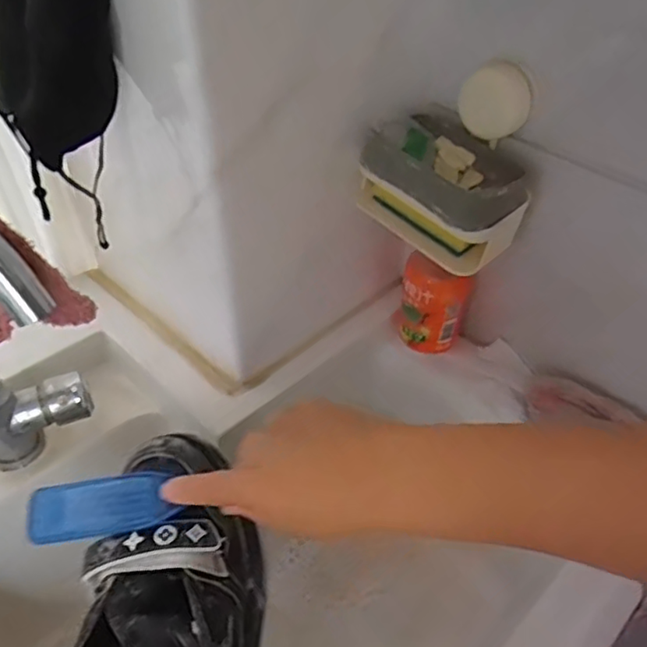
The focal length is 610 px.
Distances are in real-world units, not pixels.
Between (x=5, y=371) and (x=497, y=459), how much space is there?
492 mm

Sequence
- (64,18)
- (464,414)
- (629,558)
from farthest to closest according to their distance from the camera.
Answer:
1. (464,414)
2. (64,18)
3. (629,558)

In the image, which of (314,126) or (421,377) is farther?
(421,377)

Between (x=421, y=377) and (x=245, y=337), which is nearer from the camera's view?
(x=245, y=337)

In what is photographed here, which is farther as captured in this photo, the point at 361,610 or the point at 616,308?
the point at 361,610

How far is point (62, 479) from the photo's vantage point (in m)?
0.586

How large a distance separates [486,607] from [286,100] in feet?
1.810

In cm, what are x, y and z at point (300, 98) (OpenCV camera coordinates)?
(-1.7, -16.7, 45.9)

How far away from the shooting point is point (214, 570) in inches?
16.16

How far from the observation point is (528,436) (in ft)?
1.054

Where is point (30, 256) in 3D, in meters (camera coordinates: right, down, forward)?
(-0.190, -0.044, 0.406)

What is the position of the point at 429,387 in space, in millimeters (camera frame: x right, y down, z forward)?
(114, 68, 648)

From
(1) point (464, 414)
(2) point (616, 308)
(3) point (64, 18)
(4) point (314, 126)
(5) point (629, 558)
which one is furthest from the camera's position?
(1) point (464, 414)

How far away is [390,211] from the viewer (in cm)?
54.3

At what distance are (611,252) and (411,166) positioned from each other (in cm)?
18.8

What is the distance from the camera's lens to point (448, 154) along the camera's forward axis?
525 millimetres

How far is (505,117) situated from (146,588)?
44.0 cm

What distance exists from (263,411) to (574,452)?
12.13 inches

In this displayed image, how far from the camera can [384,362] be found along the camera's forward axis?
65.2 cm

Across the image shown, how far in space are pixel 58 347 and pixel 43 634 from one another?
285 mm

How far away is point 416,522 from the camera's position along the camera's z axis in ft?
1.046

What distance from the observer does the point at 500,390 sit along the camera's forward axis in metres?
0.598

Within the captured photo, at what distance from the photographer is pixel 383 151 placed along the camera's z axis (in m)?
0.480
